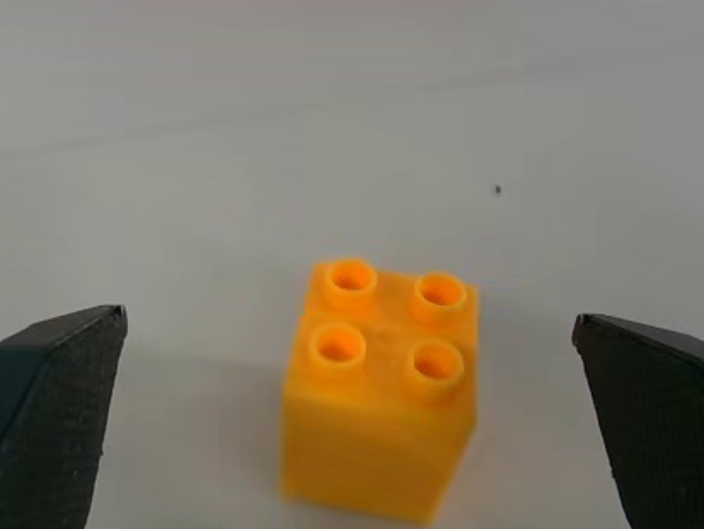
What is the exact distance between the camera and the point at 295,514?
12.3 centimetres

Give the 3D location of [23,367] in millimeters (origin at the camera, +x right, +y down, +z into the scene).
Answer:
(-34, 11, 68)

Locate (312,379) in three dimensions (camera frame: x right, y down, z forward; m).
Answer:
(-0.007, 0.019, 0.113)

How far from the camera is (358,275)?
0.418 ft

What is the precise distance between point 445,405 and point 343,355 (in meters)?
0.020

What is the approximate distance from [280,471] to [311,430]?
20 millimetres

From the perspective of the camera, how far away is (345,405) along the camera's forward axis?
0.358ft

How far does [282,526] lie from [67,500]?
0.186ft

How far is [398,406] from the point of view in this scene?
0.357 feet

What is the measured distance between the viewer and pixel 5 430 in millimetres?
60

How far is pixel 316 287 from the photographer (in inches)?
5.03

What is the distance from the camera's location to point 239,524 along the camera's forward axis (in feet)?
0.391

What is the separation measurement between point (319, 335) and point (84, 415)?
0.150 ft

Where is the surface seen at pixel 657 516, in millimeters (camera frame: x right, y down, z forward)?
(36, 30, 80)

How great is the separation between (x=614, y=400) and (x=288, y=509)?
0.063 m

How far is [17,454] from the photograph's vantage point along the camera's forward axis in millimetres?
61

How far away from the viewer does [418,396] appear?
0.109 metres
